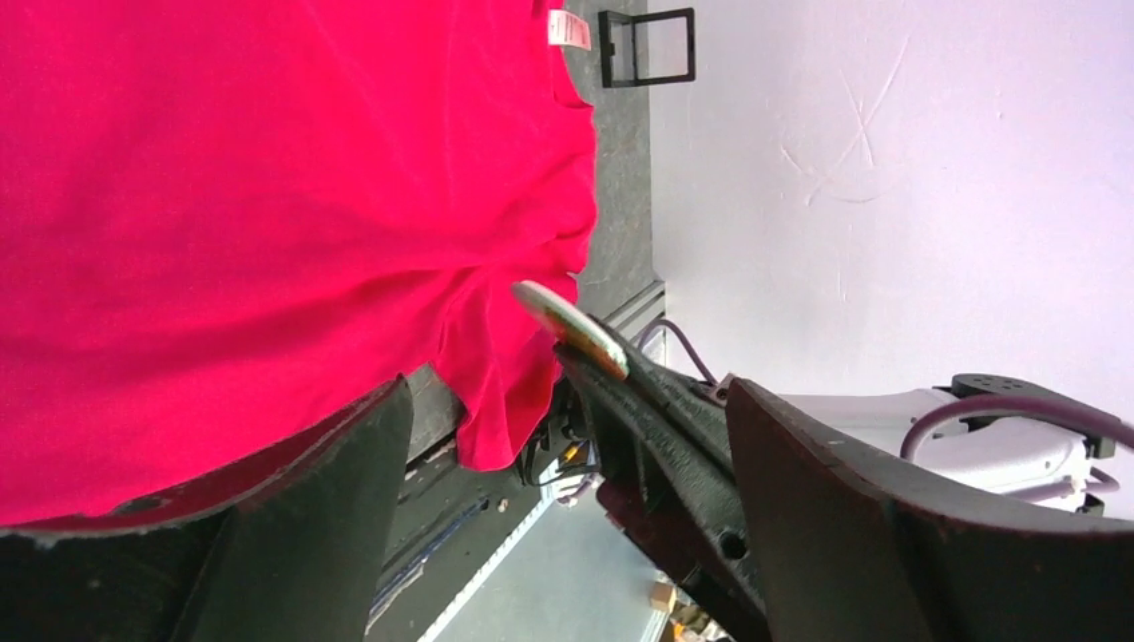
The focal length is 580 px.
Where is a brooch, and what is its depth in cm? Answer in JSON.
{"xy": [569, 328], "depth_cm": 17.0}
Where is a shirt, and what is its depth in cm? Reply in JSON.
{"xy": [268, 202], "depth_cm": 25.5}
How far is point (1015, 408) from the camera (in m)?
0.42
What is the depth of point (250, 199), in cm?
24.7
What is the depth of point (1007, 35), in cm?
57.2
